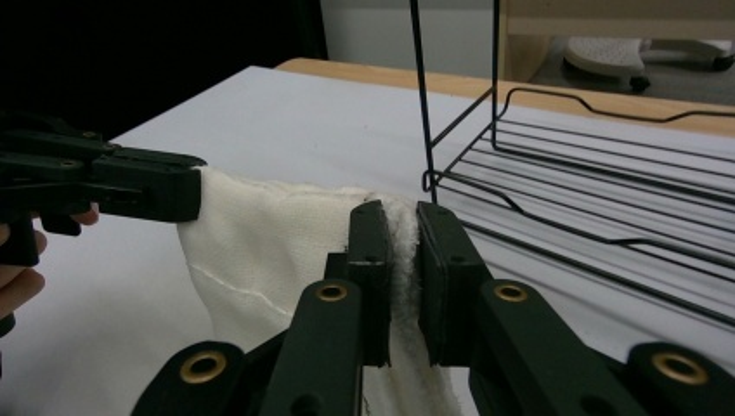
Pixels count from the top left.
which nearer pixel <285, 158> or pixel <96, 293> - pixel <96, 293>
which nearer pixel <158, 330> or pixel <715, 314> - pixel <715, 314>
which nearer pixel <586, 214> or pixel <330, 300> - pixel <330, 300>
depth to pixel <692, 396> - 4.7 cm
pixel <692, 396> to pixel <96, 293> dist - 37.6 cm
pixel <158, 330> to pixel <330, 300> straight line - 26.0 cm
